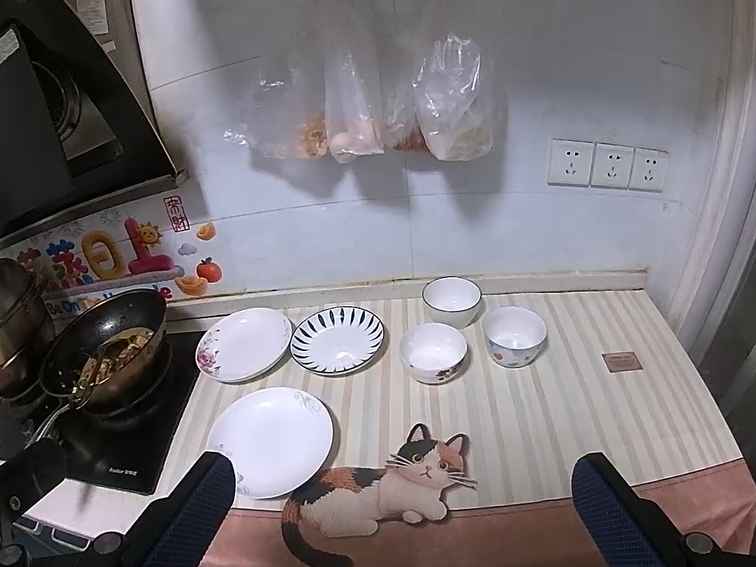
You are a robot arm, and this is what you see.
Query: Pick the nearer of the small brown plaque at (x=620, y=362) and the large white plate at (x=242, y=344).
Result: the small brown plaque
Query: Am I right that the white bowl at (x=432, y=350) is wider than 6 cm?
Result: yes
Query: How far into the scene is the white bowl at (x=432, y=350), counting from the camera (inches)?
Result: I'd say 28.4 in.
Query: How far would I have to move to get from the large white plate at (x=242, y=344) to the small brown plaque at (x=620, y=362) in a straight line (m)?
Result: 0.753 m
